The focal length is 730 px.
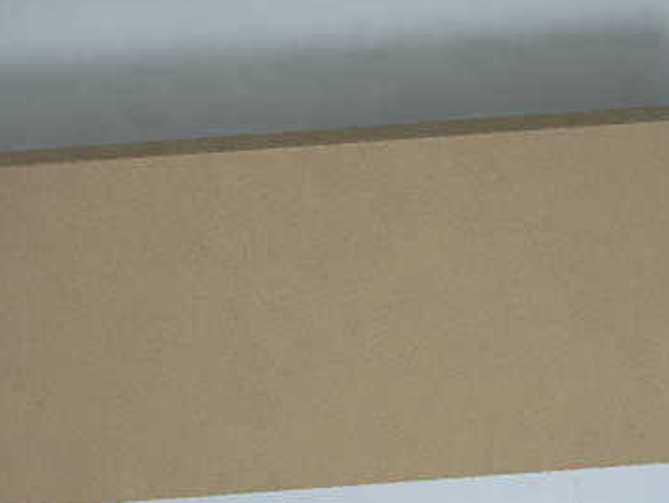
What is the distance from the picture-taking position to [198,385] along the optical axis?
24.3cm

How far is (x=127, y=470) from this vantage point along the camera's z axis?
0.814 feet

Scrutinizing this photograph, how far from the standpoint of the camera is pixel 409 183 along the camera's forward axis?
235 mm

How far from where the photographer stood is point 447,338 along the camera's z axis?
0.251 meters

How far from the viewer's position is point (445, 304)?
247 mm

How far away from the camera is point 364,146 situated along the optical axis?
0.754ft

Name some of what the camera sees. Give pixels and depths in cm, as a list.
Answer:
- box (349, 302): 24.3 cm
